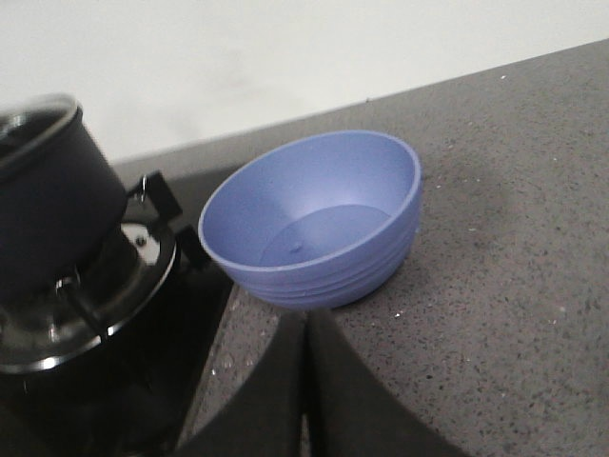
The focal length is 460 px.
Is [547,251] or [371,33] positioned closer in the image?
[547,251]

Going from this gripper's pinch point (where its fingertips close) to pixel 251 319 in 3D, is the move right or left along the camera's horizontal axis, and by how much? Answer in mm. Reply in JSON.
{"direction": "left", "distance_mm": 40}

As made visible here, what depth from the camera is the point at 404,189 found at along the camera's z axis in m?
0.309

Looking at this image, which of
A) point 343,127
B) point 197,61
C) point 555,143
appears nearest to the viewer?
point 555,143

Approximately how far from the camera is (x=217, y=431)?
0.067 metres

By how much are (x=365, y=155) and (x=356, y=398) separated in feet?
0.896

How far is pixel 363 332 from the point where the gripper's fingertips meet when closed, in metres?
0.178

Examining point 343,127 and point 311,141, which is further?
point 343,127

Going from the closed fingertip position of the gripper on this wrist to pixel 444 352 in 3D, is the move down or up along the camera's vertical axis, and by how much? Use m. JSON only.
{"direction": "down", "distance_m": 0.043}

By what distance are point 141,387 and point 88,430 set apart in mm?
38

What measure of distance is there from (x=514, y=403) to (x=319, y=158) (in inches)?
8.07

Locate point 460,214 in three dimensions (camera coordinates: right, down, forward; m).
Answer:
(0.112, -0.003, 0.345)

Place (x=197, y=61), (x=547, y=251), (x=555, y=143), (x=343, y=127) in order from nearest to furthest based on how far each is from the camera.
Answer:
(x=547, y=251), (x=555, y=143), (x=343, y=127), (x=197, y=61)

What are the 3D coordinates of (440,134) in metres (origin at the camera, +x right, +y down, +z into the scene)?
(0.125, -0.080, 0.444)

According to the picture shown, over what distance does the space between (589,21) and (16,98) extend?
2.239ft

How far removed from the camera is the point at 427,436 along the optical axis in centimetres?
6.4

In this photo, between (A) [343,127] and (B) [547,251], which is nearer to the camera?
(B) [547,251]

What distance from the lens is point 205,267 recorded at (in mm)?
386

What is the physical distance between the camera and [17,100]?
1.956 ft

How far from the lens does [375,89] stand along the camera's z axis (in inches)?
22.45

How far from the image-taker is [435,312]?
0.926 feet

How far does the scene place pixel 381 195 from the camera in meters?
0.336

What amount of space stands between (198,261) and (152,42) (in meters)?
0.301

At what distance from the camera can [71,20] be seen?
0.538m

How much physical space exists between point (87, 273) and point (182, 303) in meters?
0.074

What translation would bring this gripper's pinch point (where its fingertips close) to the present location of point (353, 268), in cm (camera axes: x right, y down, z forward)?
(2.3, -0.5, 13.1)

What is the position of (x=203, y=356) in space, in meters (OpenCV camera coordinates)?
(-0.070, 0.092, 0.311)
